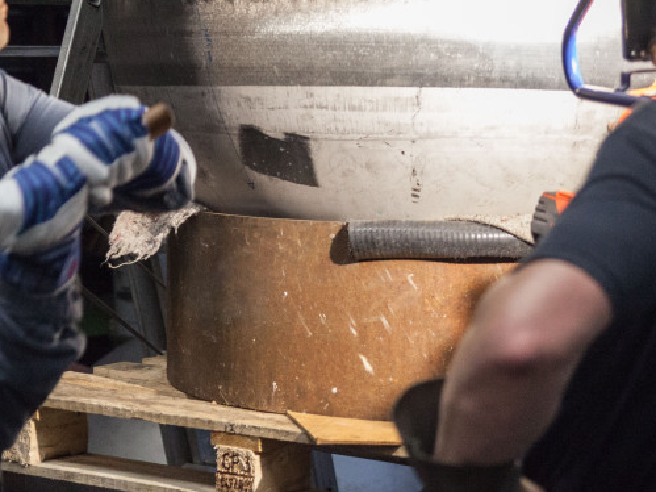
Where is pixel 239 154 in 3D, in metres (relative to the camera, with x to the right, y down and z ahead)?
(-0.18, -0.18, 3.04)

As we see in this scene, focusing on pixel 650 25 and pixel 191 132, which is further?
pixel 191 132

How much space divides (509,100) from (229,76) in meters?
0.57

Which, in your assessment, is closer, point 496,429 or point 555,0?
point 496,429

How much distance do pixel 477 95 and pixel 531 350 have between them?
159cm

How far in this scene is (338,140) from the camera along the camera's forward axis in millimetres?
2886

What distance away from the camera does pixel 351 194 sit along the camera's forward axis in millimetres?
2939

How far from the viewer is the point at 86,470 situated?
3.11m

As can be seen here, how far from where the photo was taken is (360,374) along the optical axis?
112 inches

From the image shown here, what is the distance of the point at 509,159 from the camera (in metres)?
2.84

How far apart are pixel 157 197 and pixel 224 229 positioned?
804 millimetres

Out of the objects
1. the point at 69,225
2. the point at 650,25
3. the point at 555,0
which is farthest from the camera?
the point at 555,0

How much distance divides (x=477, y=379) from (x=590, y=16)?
65.4 inches

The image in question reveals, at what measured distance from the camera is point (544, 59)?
276 centimetres

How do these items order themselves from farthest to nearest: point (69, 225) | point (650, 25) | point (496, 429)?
point (650, 25), point (69, 225), point (496, 429)

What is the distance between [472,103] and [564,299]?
5.20 ft

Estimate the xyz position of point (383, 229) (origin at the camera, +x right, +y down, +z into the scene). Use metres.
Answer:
(0.10, -0.03, 2.80)

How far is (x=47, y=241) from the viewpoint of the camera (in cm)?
166

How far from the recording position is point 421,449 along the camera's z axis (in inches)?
57.5

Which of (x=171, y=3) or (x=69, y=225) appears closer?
(x=69, y=225)

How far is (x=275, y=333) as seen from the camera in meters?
2.92

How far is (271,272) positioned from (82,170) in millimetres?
1239

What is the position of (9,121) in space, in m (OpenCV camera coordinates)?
(-0.45, -0.18, 2.16)
